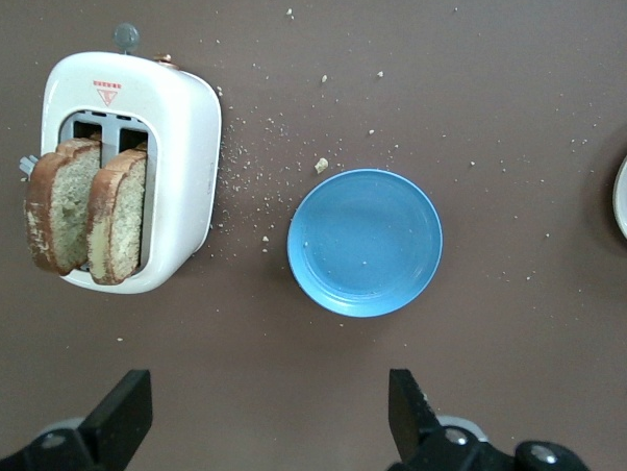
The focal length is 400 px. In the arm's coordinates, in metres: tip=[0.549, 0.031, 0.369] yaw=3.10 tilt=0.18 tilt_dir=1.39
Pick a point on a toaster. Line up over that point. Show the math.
Toaster: pixel (132, 100)
Where the gripper would land: (296, 197)
Error right in the image ≈ -0.133 m
Error up in the image ≈ 0.118 m
Image right, in the arm's axes = (cos(yaw), sin(yaw)) = (cos(3.10), sin(3.10)) = (-0.999, 0.042)
Image up, in the arm's axes = (-sin(yaw), cos(yaw)) = (-0.042, -0.999)
Move = error right × image right + error up × image up = -0.133 × (-0.999, 0.042) + 0.118 × (-0.042, -0.999) = (0.128, -0.123) m
Goal = tip + move = (0.549, 0.031) + (0.128, -0.123) = (0.677, -0.092) m
Distance to move = √(0.128² + (-0.123)²) = 0.178 m
Lined up before moving (within 0.02 m)? 0.178 ≥ 0.02, so no
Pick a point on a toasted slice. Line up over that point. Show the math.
Toasted slice: pixel (60, 178)
Where the gripper would land: (296, 197)
Error right in the image ≈ -0.174 m
Error up in the image ≈ 0.060 m
Image right, in the arm's axes = (cos(yaw), sin(yaw)) = (cos(3.10), sin(3.10)) = (-0.999, 0.042)
Image up, in the arm's axes = (-sin(yaw), cos(yaw)) = (-0.042, -0.999)
Move = error right × image right + error up × image up = -0.174 × (-0.999, 0.042) + 0.060 × (-0.042, -0.999) = (0.171, -0.067) m
Goal = tip + move = (0.549, 0.031) + (0.171, -0.067) = (0.720, -0.036) m
Distance to move = √(0.171² + (-0.067)²) = 0.184 m
Lined up before moving (within 0.02 m)? 0.184 ≥ 0.02, so no
